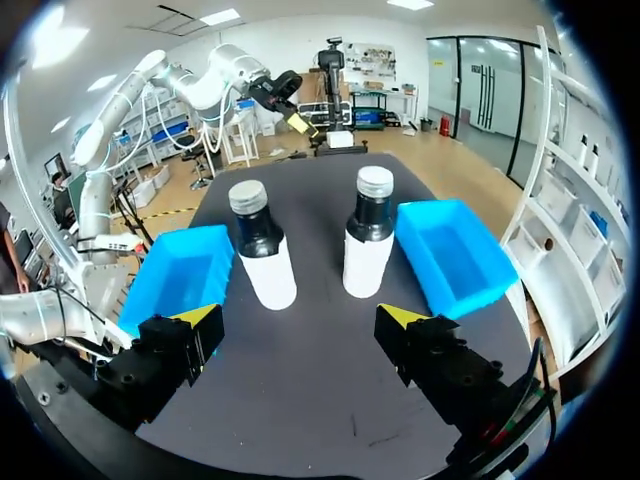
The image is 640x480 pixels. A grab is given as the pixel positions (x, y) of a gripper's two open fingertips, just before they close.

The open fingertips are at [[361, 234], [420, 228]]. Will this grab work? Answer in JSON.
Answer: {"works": false, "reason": "misses"}

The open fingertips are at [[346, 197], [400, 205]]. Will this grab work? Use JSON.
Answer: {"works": true}

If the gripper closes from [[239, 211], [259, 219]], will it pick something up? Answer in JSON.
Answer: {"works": false, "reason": "too_narrow"}

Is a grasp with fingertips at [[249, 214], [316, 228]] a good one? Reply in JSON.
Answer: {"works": false, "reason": "finger_hits_object"}

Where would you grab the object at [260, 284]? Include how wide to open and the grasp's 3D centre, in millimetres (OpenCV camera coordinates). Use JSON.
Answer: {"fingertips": [[227, 225], [280, 208]], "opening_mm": 60, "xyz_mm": [-58, -18, 220]}

